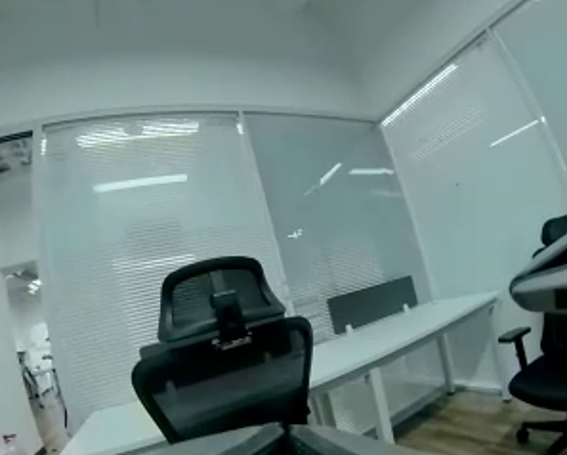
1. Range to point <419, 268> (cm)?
229.2 cm.
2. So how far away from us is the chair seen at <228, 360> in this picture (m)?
Roughly 0.703 m.
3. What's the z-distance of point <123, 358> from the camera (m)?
The depth is 1.292 m.
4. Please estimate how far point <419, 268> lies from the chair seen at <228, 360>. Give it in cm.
Straight line: 205.3 cm.
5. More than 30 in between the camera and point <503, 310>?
Yep.
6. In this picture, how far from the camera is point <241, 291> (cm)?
Looks like 78.6 cm.
